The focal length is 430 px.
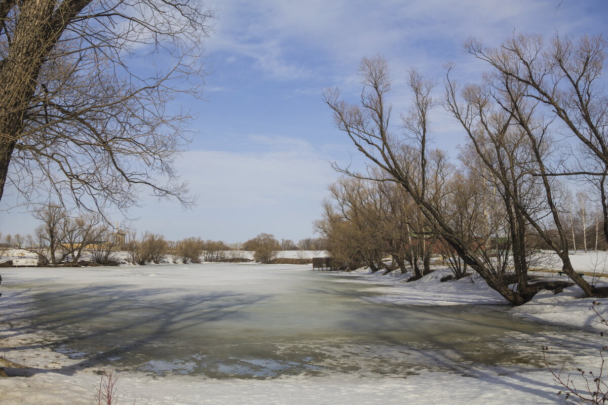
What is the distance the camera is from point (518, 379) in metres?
5.78

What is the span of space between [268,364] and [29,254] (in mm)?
75711

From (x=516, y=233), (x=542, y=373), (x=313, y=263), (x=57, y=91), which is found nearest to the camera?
(x=57, y=91)

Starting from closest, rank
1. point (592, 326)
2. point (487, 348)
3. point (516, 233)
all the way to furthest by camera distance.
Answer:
1. point (487, 348)
2. point (592, 326)
3. point (516, 233)

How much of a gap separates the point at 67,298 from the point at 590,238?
6911cm

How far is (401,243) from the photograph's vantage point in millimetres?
28141

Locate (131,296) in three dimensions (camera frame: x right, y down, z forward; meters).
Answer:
(-6.80, 3.72, 16.97)

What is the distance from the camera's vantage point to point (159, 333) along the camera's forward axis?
9.40m

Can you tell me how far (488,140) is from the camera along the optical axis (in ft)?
53.3

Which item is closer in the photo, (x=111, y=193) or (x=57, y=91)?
(x=57, y=91)

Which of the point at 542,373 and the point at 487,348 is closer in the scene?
the point at 542,373

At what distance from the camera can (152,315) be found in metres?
12.1

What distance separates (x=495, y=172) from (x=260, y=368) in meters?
10.1

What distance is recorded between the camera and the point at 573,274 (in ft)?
41.3

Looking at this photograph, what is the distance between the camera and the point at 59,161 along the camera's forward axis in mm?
5480

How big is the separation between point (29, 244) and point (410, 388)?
7157cm

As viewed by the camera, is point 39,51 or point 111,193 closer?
point 39,51

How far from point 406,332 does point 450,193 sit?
51.9ft

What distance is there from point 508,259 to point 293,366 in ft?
50.2

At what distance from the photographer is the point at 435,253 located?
29281 millimetres

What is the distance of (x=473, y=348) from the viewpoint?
789 cm

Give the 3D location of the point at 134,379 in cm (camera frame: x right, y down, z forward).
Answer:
(-229, 239, 580)

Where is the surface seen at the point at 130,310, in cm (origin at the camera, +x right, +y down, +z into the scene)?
(-530, 329, 1316)
